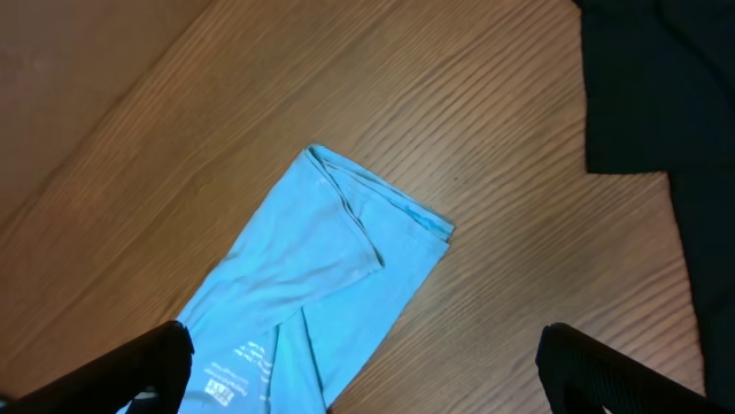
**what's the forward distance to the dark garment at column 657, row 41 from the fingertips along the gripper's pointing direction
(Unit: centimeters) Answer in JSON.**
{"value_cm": 29.2}

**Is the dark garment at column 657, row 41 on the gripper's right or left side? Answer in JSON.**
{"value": "right"}

